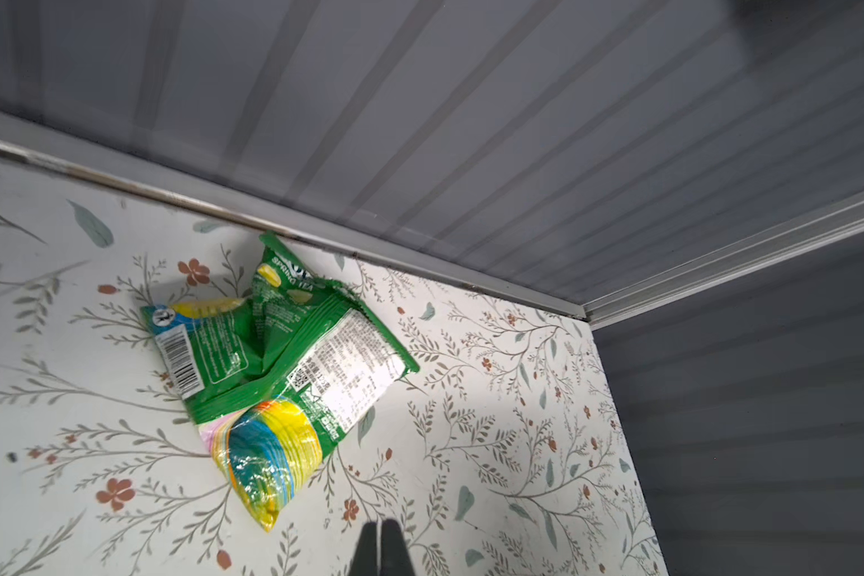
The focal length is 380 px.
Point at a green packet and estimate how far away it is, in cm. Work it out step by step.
Location: (275, 420)
Opposite edges: (198, 426), (346, 288)
Apparent size = √((346 − 198)² + (426 − 288)²) = 202 px
Real size ≈ 11.1 cm
Depth = focal length × real size ÷ apparent size = 380 × 11.1 ÷ 202 = 20.9 cm
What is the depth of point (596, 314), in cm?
67.5
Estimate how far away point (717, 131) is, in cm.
32.3
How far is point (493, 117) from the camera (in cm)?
27.6
